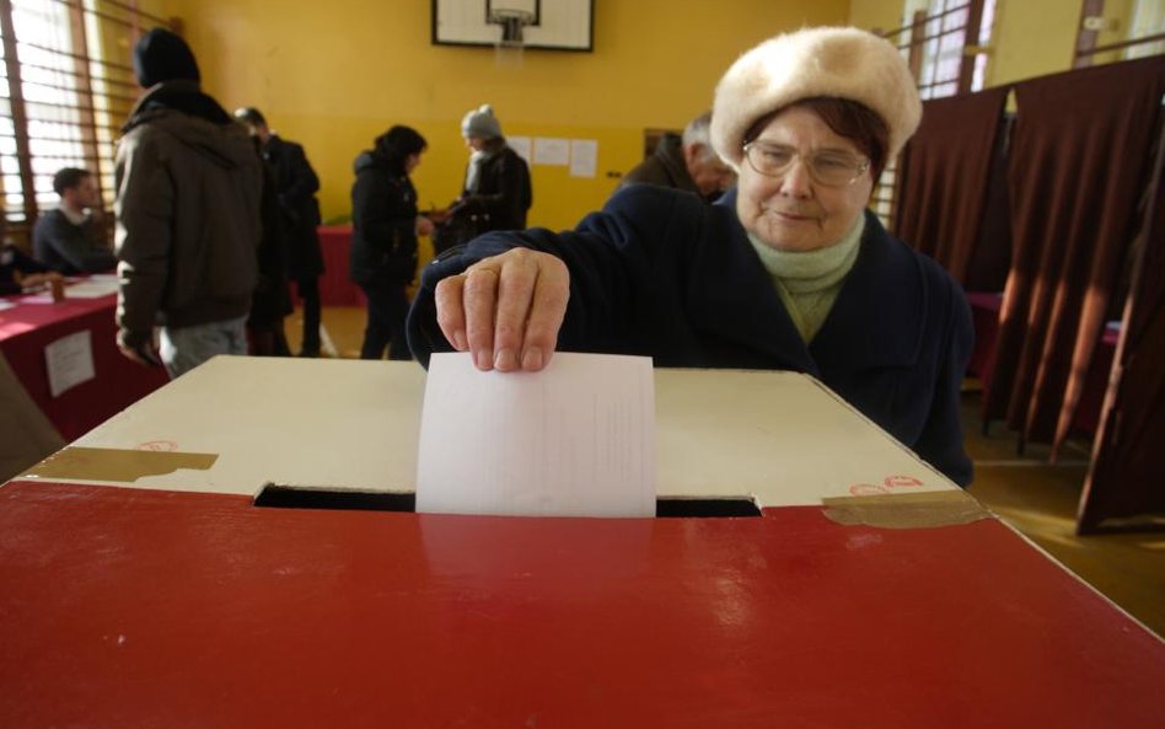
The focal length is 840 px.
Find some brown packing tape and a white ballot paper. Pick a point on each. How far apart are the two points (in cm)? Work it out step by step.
Brown packing tape: at (114, 465), depth ≈ 53.8 cm
White ballot paper: at (540, 438), depth ≈ 52.5 cm
Difference across the image ≈ 27.2 cm
Depth difference = 53.8 − 52.5 = 1.3 cm
Straight-line distance = √(difference across the image² + depth difference²) = √(27.2² + 1.3²) = 27.2 cm
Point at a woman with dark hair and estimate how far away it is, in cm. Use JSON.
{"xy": [744, 255], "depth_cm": 92.8}
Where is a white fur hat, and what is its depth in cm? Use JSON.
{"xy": [812, 78], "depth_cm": 87.7}
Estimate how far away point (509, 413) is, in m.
0.528
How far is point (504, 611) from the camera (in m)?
0.412
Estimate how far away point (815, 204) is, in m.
0.930
